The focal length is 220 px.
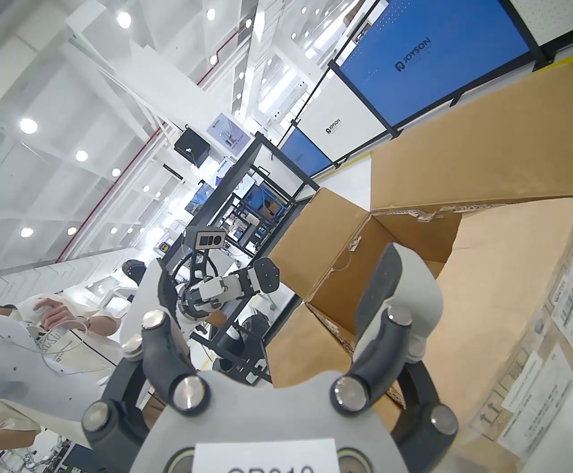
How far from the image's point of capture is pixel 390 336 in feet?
0.223

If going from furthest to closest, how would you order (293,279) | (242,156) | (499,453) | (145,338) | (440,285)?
1. (242,156)
2. (293,279)
3. (440,285)
4. (499,453)
5. (145,338)

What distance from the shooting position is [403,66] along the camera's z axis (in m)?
1.943

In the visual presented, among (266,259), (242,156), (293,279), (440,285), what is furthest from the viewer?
(242,156)

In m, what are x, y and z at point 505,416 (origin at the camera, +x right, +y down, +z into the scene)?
(0.179, 0.136, 0.151)

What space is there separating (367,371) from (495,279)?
219 mm

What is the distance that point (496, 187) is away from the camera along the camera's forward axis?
0.710 feet

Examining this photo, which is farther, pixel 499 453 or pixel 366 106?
pixel 366 106

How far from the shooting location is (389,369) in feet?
0.205

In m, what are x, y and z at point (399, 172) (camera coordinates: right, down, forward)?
(0.203, -0.116, 0.353)

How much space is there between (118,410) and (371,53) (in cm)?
296.9

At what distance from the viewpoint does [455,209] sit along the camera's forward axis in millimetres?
270

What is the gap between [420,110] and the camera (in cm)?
221.0

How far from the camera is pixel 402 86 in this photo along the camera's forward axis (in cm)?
212.2

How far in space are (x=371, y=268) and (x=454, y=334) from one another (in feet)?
0.889

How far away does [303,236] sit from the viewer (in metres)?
0.469

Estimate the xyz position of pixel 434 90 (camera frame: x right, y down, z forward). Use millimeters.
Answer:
(1532, -1509, 1957)

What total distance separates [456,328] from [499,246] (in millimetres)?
95

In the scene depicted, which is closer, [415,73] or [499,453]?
[499,453]

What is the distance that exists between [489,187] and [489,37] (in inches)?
89.03

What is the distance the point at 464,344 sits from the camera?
7.10 inches

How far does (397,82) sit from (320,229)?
261.9 cm

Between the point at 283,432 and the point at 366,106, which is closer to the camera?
the point at 283,432
